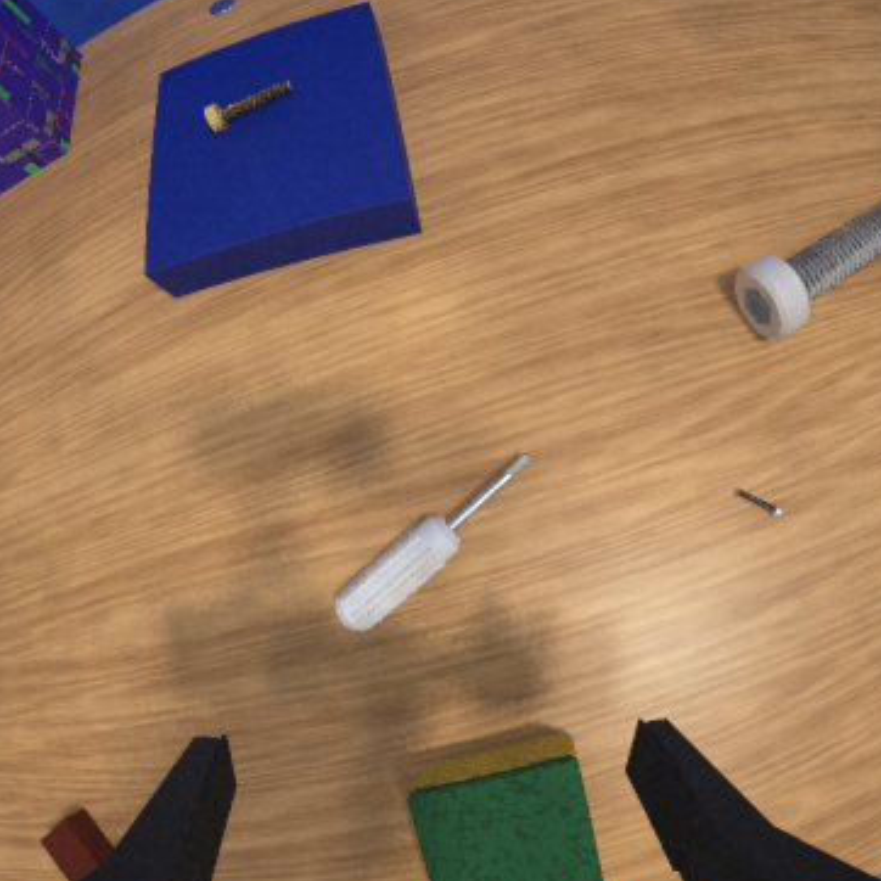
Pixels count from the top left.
Which direction along the image's vertical axis must the gripper shift to point at the block @ (76, 845)? -> Down, in its own frame.
Which direction along the image's vertical axis must the gripper shift to point at the bolt @ (222, 118)? -> Up, in its own frame.
Which direction along the image's vertical axis must the gripper shift to point at the spot at pixel (358, 449)? -> Up, in its own frame.
